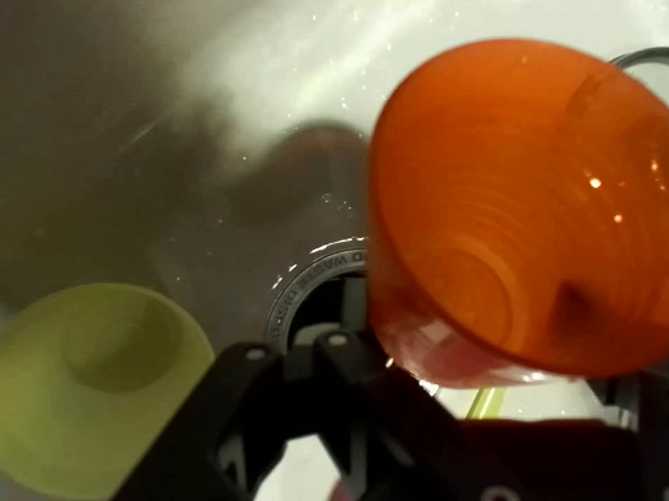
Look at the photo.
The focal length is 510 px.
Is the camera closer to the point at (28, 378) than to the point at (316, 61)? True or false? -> True
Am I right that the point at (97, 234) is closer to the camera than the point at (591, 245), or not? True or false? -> False
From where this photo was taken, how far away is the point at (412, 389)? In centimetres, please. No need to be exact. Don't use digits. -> Ten centimetres
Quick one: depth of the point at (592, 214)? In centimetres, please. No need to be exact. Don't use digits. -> Thirteen centimetres
